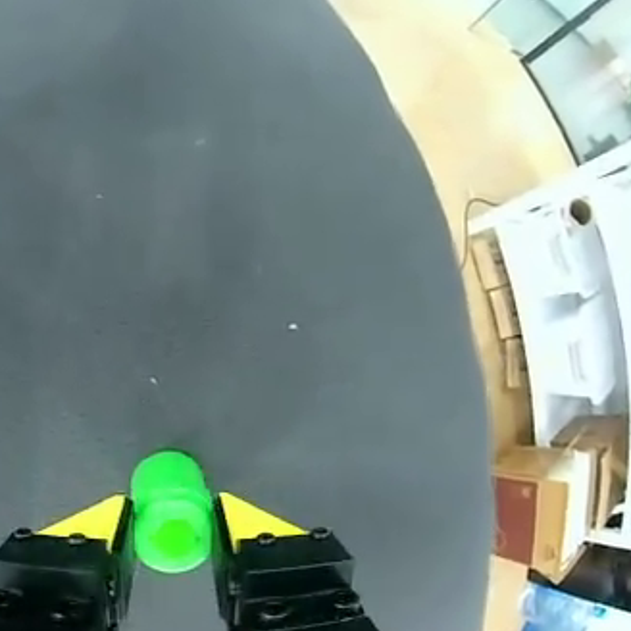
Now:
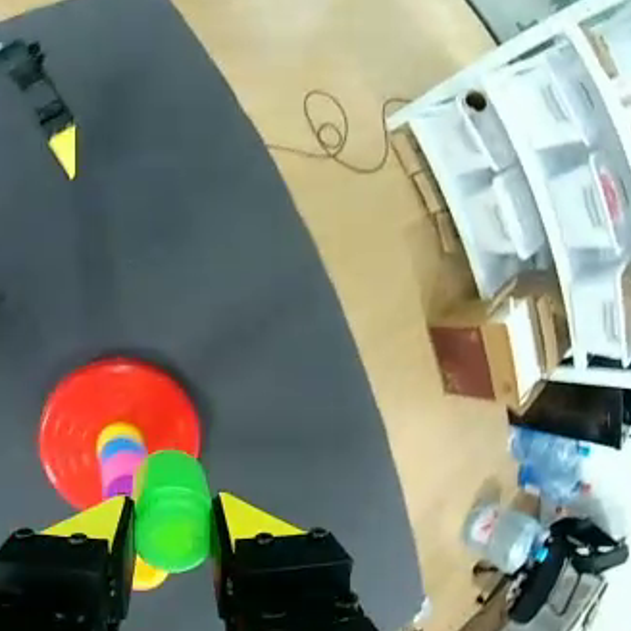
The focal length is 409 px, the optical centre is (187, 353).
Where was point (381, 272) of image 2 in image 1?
hidden
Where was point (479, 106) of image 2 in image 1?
[583, 219]
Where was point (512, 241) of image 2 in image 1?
[588, 382]
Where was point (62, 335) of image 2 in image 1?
out of view
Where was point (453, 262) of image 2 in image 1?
[513, 399]
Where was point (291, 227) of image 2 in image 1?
[464, 374]
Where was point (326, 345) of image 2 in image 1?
[450, 614]
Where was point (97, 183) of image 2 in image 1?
[30, 163]
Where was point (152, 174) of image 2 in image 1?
[180, 166]
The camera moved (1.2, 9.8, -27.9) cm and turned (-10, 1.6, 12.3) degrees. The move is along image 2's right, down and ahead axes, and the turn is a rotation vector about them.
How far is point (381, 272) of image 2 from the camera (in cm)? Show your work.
Match in image 1: hidden, so can't triangulate
Estimated depth ≈ 133.0 cm
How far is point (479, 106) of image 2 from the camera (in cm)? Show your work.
Match in image 1: (583, 219)
Lens distortion: too large to triangulate
Estimated depth ≈ 90.5 cm
